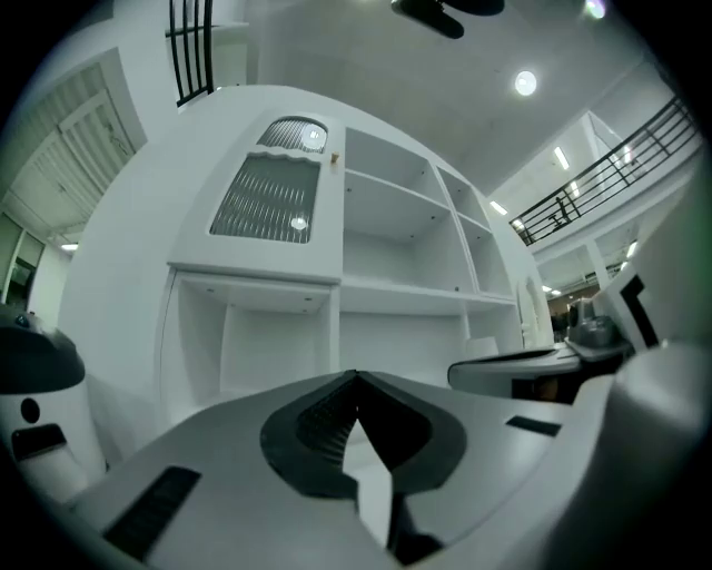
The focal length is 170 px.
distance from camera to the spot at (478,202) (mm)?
657
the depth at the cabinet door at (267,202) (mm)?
284
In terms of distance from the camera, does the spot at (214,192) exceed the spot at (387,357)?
No
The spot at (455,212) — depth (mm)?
511
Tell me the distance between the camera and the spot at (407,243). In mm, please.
701
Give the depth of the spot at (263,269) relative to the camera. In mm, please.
232
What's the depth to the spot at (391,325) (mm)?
560
